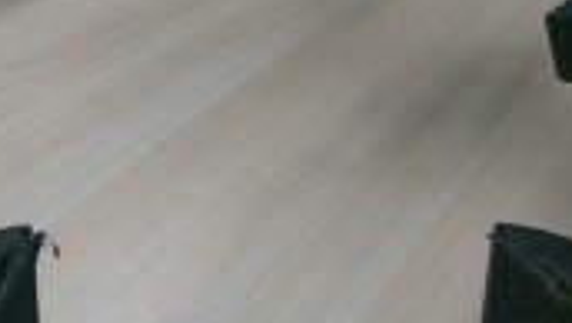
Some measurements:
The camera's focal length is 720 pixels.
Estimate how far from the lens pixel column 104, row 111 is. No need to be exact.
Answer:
228 mm
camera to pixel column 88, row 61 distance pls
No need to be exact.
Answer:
242 mm
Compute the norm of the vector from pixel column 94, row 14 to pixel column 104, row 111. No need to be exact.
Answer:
51 mm
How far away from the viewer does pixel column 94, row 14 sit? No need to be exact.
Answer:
261 mm
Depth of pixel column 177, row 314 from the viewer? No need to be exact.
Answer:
184 mm
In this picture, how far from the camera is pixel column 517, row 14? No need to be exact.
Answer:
345 mm
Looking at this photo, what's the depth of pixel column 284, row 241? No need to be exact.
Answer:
212 mm
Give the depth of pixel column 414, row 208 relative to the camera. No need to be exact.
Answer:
237 mm
